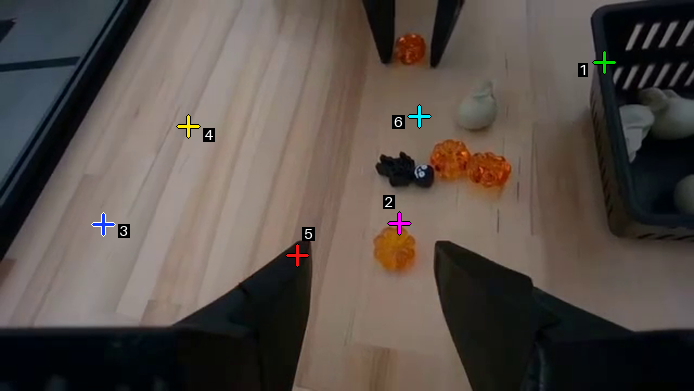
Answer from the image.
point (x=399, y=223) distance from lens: 20.4 centimetres
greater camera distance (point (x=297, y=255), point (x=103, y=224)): Point (x=103, y=224)
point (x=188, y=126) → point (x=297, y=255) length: 24.2 centimetres
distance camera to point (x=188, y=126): 28.8 centimetres
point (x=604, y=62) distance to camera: 15.7 centimetres
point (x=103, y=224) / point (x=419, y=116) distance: 24.6 centimetres
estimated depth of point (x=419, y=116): 23.3 centimetres
